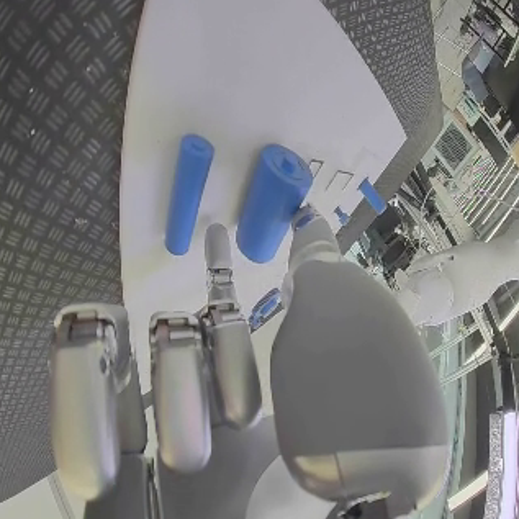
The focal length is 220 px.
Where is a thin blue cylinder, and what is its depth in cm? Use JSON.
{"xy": [190, 192], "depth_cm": 8.9}
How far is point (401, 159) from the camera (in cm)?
36.5
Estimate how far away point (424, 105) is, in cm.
24.4
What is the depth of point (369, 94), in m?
0.144
